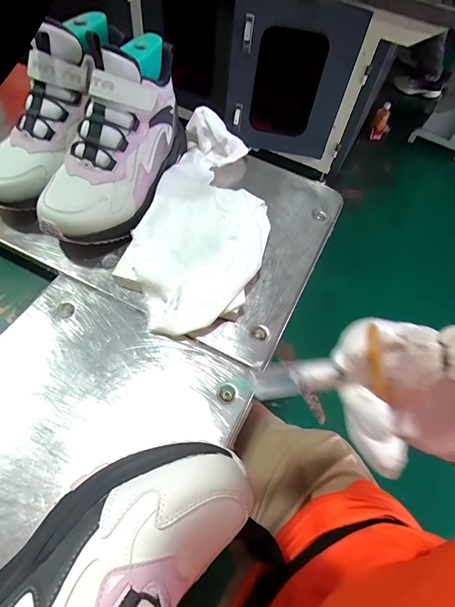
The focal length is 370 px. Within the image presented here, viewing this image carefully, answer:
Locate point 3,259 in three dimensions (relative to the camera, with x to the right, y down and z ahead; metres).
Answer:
(-0.264, -0.052, 0.434)

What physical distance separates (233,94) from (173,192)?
116.6cm

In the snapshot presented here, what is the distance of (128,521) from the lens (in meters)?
0.191

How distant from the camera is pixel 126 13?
4.878 ft

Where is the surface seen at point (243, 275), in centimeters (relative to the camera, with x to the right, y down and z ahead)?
(1.7, -2.9, 37.7)

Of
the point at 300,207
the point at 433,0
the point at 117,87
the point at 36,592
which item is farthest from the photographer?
the point at 433,0

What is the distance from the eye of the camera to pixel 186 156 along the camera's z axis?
0.483 m

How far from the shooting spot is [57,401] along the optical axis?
318mm

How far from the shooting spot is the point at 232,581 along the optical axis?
414 mm

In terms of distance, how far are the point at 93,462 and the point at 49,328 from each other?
0.134m

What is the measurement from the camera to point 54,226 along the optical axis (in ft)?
1.188

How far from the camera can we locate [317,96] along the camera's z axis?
1349 mm

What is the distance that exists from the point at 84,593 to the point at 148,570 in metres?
0.030

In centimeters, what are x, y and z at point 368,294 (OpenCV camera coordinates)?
(70.8, -4.3, 184.7)

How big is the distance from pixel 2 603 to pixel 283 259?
14.31 inches

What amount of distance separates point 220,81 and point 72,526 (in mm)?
1562

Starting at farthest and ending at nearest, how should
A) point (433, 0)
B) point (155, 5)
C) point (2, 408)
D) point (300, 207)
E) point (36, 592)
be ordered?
point (155, 5), point (433, 0), point (300, 207), point (2, 408), point (36, 592)

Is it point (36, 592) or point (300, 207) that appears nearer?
point (36, 592)

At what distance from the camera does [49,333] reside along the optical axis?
35.2 cm

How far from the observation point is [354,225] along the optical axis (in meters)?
1.616

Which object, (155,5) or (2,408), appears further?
(155,5)

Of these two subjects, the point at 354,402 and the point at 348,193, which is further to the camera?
the point at 348,193

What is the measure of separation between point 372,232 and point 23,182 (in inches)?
60.60
